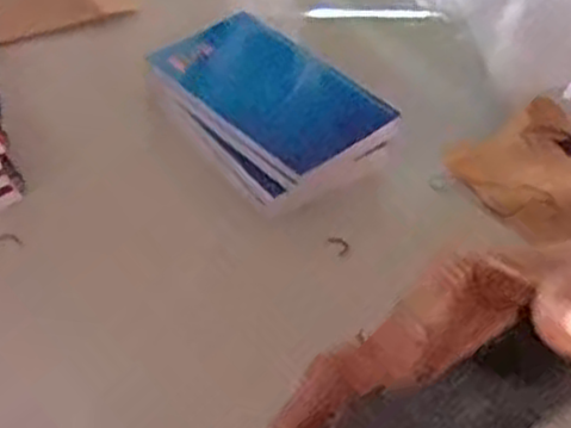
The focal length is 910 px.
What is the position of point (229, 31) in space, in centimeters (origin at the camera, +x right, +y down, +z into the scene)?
(-3.3, -10.7, 53.9)

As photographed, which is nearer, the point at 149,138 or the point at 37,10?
the point at 149,138

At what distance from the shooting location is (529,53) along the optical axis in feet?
1.52

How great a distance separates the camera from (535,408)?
10.20 inches

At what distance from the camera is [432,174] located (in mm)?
511

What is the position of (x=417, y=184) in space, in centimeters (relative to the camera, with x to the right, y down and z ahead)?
(7.2, -1.6, 50.7)

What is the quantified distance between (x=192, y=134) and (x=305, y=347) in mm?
138

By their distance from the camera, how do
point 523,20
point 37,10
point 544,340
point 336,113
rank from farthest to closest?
point 37,10, point 336,113, point 523,20, point 544,340

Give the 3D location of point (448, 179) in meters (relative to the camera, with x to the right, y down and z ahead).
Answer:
(0.089, -0.019, 0.508)

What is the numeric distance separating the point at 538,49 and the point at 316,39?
7.43 inches

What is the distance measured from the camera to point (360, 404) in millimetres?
276

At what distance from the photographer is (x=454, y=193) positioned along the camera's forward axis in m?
0.50

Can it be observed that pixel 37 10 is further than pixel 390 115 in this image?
Yes

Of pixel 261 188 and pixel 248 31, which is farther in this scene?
pixel 248 31

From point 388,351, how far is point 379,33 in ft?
1.16

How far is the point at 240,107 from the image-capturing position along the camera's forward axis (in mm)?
522

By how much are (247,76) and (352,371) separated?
0.28 metres

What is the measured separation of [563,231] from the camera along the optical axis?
485 mm

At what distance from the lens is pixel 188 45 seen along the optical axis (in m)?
0.53

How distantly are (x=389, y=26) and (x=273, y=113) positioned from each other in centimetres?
12.6

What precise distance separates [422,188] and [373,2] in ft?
0.55

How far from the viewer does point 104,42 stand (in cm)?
57.4

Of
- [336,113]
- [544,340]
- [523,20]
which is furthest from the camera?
[336,113]
